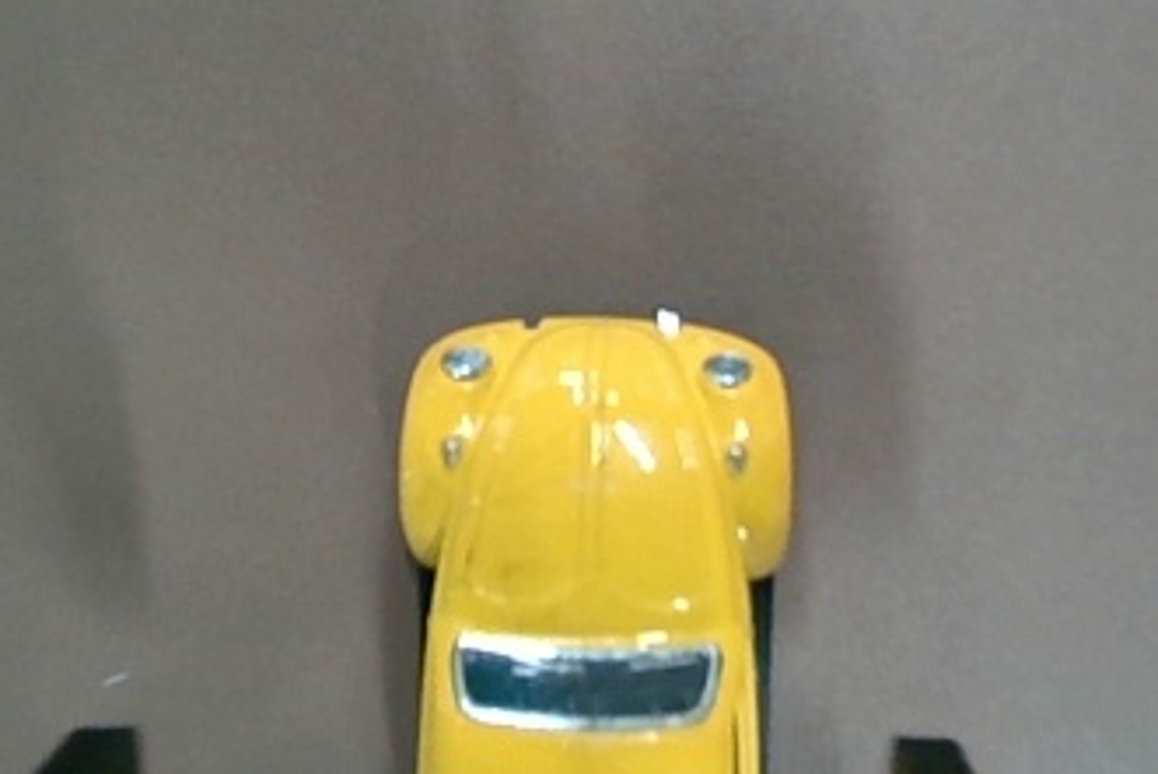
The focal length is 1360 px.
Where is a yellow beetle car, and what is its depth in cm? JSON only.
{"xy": [596, 481], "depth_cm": 15.7}
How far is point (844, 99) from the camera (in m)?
0.176
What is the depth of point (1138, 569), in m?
0.180
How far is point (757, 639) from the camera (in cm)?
18.4
